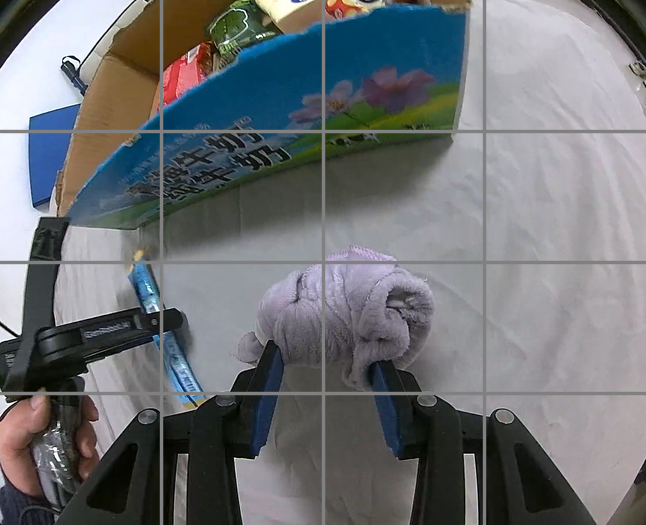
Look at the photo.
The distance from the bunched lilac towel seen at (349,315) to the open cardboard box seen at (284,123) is 100 millimetres.
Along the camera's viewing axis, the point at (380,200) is 166 millimetres out.
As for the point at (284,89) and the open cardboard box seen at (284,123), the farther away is the open cardboard box seen at (284,123).
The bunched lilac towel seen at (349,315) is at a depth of 117 millimetres.
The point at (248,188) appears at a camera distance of 201 millimetres.
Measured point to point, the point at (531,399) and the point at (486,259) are 104 millimetres apart.
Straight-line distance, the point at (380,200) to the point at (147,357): 290 millimetres.
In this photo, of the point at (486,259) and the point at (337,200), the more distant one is the point at (337,200).
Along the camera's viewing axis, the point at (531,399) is 122 millimetres out.
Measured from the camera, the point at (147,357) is 245 millimetres away.
